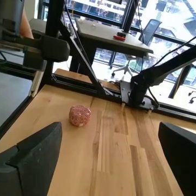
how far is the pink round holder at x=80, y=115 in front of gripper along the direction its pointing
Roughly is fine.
0.35m.

